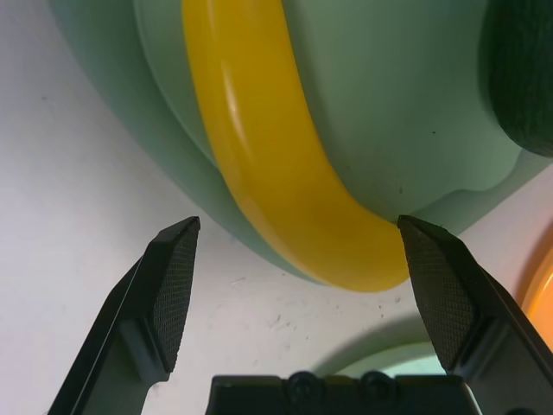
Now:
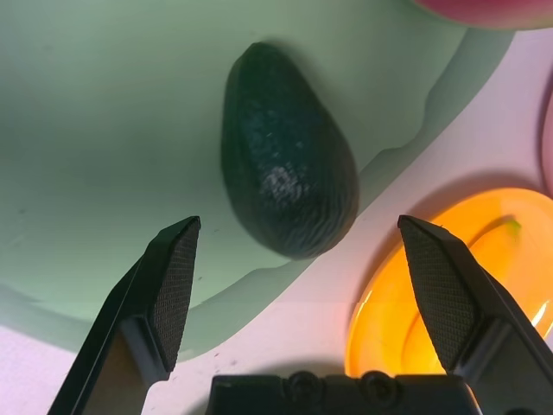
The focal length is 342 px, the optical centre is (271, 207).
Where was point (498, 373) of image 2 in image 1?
on the gripper
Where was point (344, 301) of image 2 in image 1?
[526, 256]
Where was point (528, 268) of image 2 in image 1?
out of view
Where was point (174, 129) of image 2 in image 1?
[416, 12]
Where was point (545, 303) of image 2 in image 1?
out of view
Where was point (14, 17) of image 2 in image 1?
out of view
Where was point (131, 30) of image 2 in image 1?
out of view
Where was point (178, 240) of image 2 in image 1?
on the gripper
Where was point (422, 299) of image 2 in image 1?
on the gripper
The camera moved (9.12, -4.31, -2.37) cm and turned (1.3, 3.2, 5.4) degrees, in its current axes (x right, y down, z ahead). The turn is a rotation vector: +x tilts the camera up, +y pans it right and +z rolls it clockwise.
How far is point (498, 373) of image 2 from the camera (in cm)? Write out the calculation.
Same point in image 1: it moves with the camera, so can't triangulate
Estimated depth ≈ 7.6 cm
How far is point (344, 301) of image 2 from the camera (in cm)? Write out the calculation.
Same point in image 1: (526, 256)
Lens distortion: small
Corrected for the turn = (526, 256) rotated by (-1.3, -3.2, -5.4) degrees = (502, 239)
Parallax in x = 502 − 344 = 158 px
Pixels from centre = 502 − 271 = 231 px
Depth = (focal length × move right − pixels from centre × move ahead) / parallax = (342 × 9.12 − 231 × (-2.37)) / 158 = (3119.04 − (-547.47)) / 158 = 3666.51 / 158 = 23.2 cm
